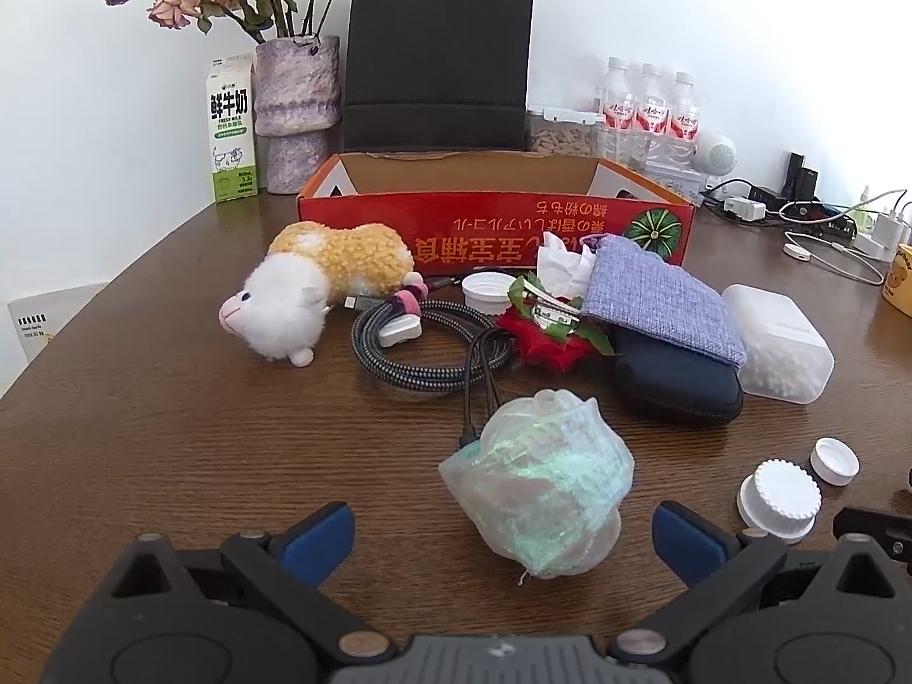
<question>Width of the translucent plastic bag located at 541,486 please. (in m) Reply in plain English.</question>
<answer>Edge to edge, the translucent plastic bag located at 541,486 spans 0.056 m.</answer>
